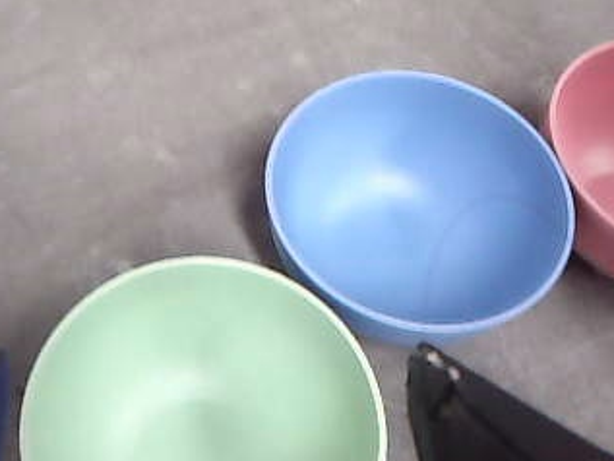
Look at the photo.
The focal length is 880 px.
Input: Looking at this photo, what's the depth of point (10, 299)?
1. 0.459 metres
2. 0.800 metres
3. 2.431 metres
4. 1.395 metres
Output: 1
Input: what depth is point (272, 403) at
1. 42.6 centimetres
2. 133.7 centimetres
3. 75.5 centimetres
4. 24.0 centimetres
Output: 1
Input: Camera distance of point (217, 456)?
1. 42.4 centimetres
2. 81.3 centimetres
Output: 1
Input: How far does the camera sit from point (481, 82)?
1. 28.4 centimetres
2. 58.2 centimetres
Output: 2
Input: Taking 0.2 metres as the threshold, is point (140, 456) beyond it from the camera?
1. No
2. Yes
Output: 2
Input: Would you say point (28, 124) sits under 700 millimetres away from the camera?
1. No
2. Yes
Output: 2
